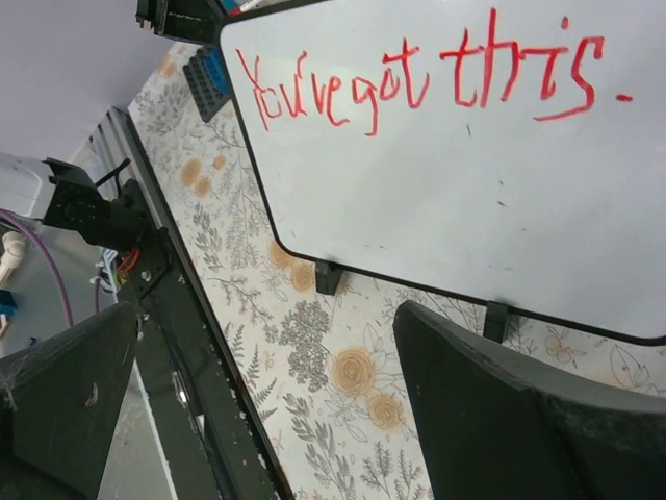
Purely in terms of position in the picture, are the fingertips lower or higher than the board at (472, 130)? The fingertips are lower in the picture.
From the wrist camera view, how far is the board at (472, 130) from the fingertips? Close to 17.9 centimetres.
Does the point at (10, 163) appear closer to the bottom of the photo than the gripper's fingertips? No.
